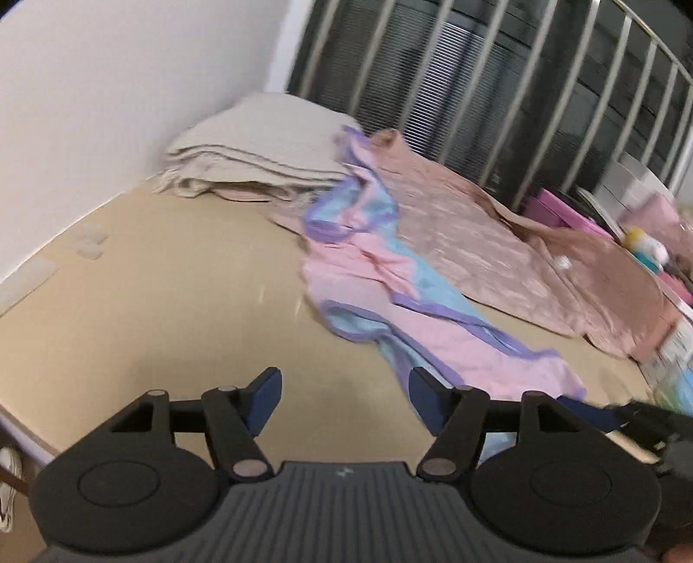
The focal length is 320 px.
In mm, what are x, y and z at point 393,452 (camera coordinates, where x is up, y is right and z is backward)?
(-106, 32, -198)

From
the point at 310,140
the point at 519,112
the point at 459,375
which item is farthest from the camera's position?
the point at 519,112

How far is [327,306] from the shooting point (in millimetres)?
287

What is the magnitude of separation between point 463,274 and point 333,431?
0.301 meters

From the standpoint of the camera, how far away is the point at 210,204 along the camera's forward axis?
39.6 centimetres

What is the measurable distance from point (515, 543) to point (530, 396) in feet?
0.191

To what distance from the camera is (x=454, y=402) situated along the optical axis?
0.311 ft

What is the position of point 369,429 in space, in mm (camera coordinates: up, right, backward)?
(-92, 16, -208)

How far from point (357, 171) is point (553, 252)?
514mm

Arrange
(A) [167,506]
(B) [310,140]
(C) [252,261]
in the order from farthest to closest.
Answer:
1. (B) [310,140]
2. (C) [252,261]
3. (A) [167,506]

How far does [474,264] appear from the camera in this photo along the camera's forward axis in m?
0.455

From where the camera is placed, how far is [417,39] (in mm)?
626

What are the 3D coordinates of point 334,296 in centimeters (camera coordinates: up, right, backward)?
(-0.1, -1.1, -31.4)

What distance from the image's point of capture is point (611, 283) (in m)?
0.484

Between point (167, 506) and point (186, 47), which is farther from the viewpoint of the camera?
point (186, 47)

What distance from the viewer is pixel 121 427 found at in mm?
68

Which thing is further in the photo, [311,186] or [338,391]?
[311,186]

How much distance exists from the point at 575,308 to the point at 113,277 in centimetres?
60.4

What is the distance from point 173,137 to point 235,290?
34.9 cm

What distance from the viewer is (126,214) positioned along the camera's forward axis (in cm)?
32.6

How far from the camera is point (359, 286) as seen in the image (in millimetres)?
341

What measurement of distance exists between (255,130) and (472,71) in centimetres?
59.0

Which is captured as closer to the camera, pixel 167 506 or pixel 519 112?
pixel 167 506
